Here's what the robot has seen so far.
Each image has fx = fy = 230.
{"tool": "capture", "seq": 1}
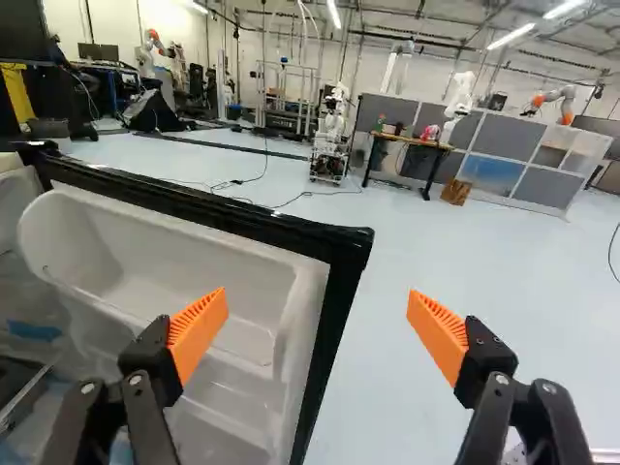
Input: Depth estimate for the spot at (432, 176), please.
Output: 3.33 metres
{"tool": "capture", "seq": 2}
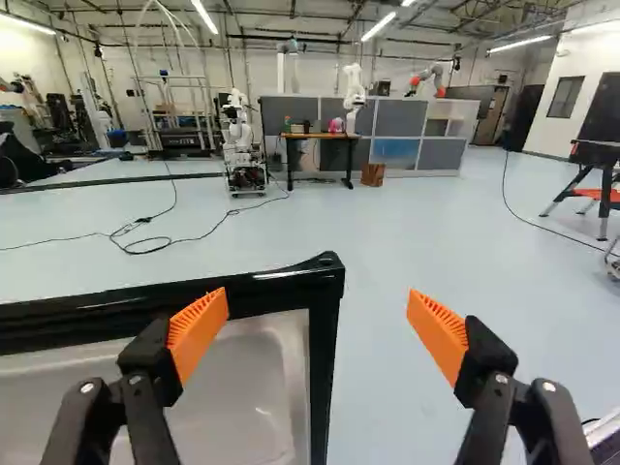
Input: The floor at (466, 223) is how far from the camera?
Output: 2.47 metres
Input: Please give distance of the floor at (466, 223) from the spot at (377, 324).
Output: 1.88 metres
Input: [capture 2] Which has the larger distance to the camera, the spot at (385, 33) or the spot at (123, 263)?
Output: the spot at (385, 33)
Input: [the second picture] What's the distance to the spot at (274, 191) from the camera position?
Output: 3.24 metres
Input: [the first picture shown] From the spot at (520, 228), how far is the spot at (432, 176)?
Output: 1.28 metres
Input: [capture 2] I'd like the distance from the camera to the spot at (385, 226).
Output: 2.36 metres
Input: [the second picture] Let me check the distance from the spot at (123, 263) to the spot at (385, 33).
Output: 8.56 metres
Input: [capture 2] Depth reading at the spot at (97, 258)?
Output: 1.69 metres
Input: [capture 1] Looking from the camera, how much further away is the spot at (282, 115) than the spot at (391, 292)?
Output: 4.03 metres
